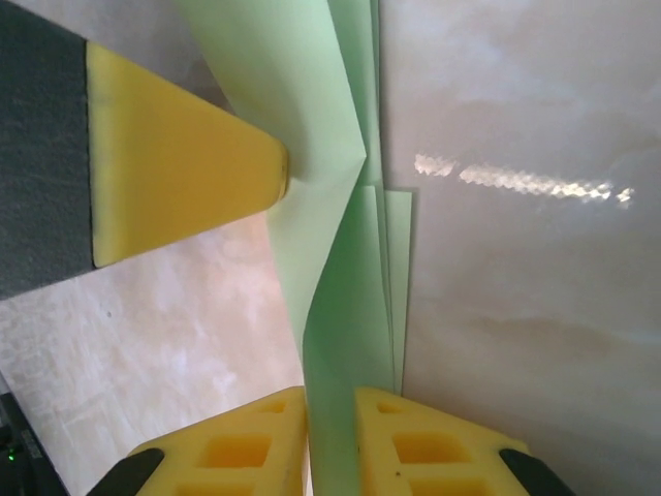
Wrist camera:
Q1. How much distance separates the camera from the surface at 178,278?
A1. Its depth is about 14.5 centimeters.

Q2. Depth to the surface at 587,239, please.
A2. The depth is 6.3 centimeters.

Q3. Say the depth of the surface at 317,206.
A3. Roughly 9.3 centimeters.

Q4. How far is the surface at 178,278 located from the surface at 601,360?
A4. Around 12.8 centimeters.

Q5. What's the distance from my viewpoint to the surface at 221,68?
A5. Approximately 11.3 centimeters.

Q6. How far back from the lens is the surface at 99,299?
A6. I'd estimate 19.8 centimeters.

